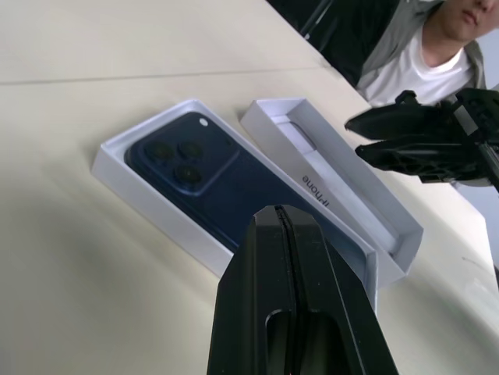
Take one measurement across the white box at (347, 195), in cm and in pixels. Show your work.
True size ≈ 19.3 cm
Edge pixels: (265, 100), (408, 266)
Size in pixels = √((408 − 265)² + (266 − 100)²) = 219 px
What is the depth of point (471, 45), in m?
0.88
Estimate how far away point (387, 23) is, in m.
0.86
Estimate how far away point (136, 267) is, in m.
0.14
